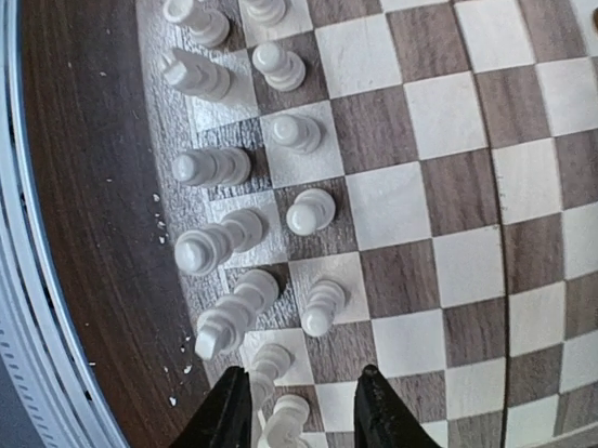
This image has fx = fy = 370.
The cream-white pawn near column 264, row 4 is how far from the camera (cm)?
13.2
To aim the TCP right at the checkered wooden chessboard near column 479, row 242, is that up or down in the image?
up
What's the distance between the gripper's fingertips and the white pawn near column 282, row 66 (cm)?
10.1
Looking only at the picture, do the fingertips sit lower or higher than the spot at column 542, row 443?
higher
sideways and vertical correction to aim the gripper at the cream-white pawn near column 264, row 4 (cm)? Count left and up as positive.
[1.4, 9.9]
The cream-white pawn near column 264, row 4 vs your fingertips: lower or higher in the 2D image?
higher
